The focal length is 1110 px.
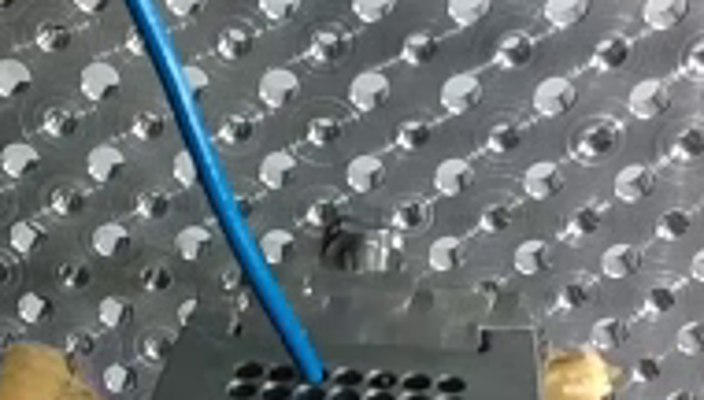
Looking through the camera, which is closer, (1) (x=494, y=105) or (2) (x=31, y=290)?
(1) (x=494, y=105)

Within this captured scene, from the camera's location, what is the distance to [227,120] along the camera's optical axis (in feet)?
0.847

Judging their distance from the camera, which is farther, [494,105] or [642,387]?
[642,387]

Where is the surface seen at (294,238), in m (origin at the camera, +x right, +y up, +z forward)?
(-0.014, -0.010, 0.272)

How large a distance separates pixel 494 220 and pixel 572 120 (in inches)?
1.19

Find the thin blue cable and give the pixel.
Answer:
(142, 27)

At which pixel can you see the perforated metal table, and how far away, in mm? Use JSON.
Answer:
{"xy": [698, 27], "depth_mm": 249}

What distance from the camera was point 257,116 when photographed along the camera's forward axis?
0.258m

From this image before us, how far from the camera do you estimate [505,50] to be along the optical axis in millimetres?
251

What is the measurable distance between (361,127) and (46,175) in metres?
0.077

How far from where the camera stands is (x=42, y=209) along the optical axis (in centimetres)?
26.9

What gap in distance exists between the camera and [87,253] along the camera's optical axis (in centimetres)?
27.5

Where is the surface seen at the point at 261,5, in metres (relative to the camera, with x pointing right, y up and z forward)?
(-0.020, 0.043, 0.246)

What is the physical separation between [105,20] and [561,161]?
10.9cm

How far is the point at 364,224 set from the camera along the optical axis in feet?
0.886

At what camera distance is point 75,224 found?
0.271 meters

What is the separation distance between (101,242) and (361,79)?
77 millimetres

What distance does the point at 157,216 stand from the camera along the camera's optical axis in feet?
0.886

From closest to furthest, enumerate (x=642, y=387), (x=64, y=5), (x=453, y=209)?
(x=64, y=5) < (x=453, y=209) < (x=642, y=387)
